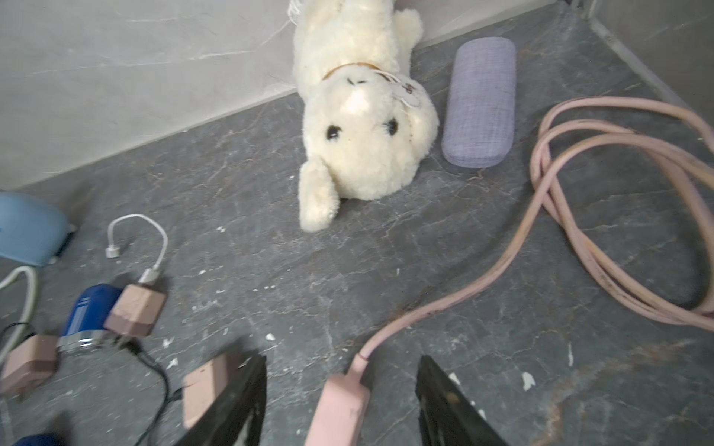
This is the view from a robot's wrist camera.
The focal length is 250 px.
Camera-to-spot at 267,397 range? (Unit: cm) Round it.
22 centimeters

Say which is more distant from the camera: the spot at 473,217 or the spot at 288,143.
the spot at 288,143

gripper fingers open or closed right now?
open

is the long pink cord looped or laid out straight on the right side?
loosely looped

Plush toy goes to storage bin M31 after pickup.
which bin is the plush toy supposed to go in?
bin M31

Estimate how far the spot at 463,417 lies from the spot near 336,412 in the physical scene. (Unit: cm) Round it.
12 centimeters

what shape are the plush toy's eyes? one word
round

